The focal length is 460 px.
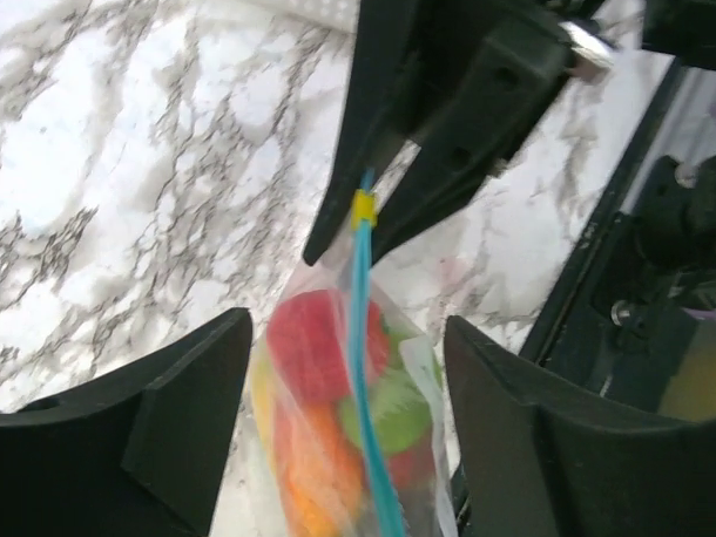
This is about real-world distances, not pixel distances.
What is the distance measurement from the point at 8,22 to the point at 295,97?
24.9cm

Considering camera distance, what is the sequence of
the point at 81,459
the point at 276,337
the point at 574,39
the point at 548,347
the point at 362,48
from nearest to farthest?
the point at 81,459
the point at 574,39
the point at 362,48
the point at 276,337
the point at 548,347

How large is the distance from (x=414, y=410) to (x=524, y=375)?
6.84 inches

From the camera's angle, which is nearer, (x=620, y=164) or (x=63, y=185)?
(x=63, y=185)

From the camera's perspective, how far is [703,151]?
0.509 metres

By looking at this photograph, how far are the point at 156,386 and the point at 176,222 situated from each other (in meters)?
0.333

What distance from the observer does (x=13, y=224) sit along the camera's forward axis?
0.367 m

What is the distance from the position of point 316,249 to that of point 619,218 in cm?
40.2

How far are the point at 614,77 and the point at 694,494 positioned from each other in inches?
22.89

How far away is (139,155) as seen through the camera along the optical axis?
0.395 m

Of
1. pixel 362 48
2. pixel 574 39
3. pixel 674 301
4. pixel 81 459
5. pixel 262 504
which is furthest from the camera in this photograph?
pixel 674 301

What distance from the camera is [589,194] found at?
472 millimetres

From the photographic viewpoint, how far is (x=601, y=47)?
12.9 cm

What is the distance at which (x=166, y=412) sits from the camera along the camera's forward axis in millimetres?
86

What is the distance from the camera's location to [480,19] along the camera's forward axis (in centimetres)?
13.8

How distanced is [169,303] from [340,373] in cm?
19.5

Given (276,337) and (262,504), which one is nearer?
(276,337)

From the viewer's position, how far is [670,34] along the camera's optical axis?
18.4 cm

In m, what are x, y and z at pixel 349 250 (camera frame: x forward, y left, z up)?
(0.195, 0.004, 0.008)

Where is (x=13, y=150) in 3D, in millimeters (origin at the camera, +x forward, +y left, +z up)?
(377, 283, 97)

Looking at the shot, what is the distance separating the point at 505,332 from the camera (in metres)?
0.426

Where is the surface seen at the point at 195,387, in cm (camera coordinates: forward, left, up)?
(10.1, 3.6, -2.6)

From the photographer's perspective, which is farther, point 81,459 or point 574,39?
point 574,39
